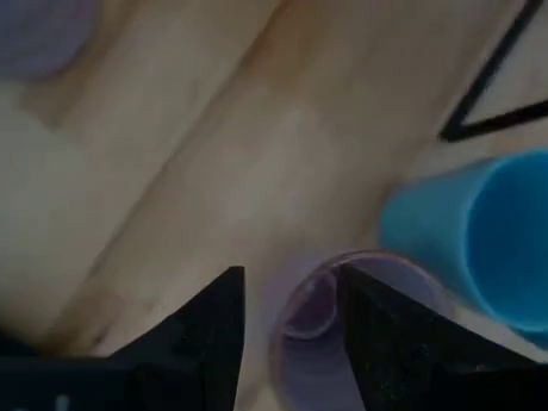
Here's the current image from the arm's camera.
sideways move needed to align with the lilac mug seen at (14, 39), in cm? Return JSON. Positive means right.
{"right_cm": -12.3}
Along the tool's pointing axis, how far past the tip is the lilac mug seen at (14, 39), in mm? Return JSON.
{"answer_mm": 95}
